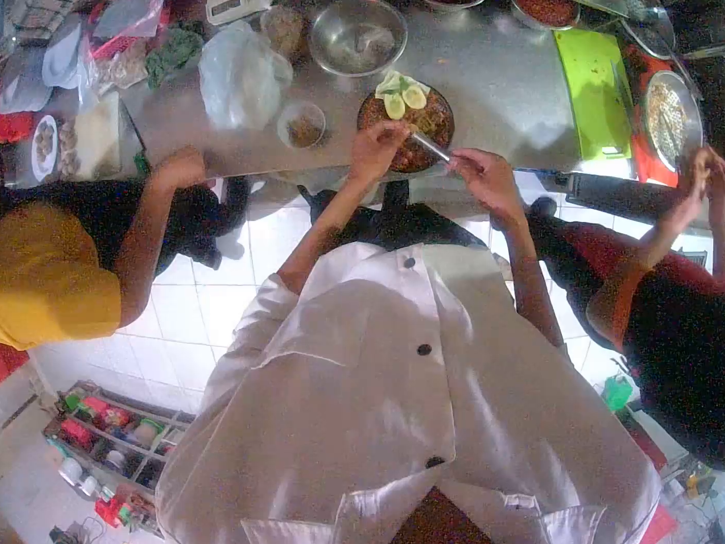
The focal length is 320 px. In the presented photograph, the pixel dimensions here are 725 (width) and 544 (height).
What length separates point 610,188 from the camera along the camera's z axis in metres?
0.78

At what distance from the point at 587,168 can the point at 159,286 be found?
2055 millimetres

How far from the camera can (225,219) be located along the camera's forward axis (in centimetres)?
145.4

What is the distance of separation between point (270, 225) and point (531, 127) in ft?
4.07

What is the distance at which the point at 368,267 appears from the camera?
0.36 metres

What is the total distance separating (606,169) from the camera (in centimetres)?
55.8

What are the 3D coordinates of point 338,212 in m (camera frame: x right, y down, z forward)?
(-0.034, -0.085, 0.450)

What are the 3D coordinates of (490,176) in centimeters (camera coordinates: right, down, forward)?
(18.2, -13.6, 41.4)

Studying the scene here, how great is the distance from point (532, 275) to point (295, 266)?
328mm

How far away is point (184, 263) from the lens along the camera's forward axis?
1601mm

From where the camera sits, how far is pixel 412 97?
525 millimetres

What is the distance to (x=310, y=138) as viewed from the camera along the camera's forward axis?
57.4 cm

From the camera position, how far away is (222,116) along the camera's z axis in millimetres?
532

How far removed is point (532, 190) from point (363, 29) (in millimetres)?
1184

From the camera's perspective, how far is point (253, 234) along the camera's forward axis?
1525mm

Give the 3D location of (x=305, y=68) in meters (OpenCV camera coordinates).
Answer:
(-0.116, -0.386, 0.513)
